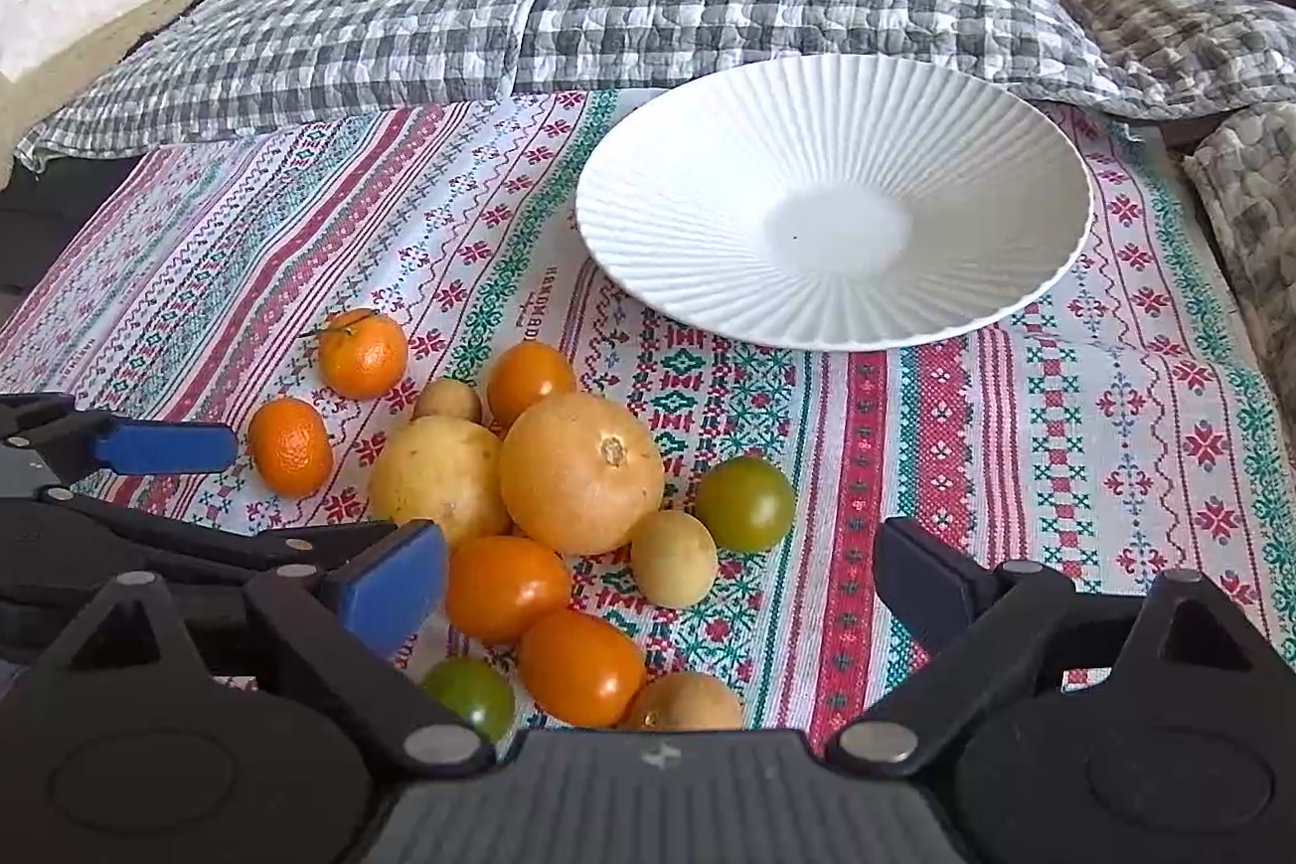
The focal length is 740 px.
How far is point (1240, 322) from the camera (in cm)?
24.0
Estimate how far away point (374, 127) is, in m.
0.47
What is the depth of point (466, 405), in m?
0.27
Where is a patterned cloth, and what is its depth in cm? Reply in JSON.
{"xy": [1103, 436], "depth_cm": 22.0}
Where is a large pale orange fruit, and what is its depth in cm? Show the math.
Location: (578, 463)
Edges: (522, 530), (634, 417)
Size in pixels = sqrt((634 - 522)^2 + (530 - 417)^2) = 159 px
Real size ≈ 4.9 cm
Depth = focal length * real size / size in pixels = 740 * 4.9 / 159 = 22.8 cm
